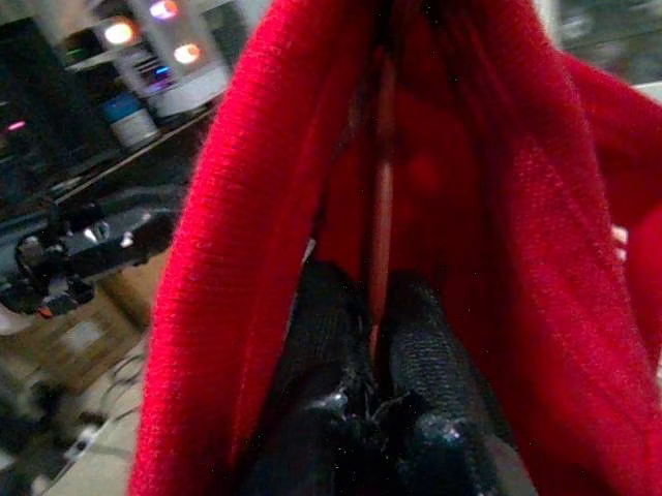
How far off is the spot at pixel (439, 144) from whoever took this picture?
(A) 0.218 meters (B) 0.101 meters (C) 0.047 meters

(B)

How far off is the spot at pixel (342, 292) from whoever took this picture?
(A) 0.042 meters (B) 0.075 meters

(B)

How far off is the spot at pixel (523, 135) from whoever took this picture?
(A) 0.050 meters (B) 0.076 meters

(B)

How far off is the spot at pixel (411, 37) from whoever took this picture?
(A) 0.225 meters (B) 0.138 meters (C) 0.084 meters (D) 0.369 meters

(C)

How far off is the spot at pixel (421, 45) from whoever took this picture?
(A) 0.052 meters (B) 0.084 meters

(B)

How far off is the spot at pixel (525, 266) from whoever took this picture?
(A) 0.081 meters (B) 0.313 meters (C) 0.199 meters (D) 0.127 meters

(A)

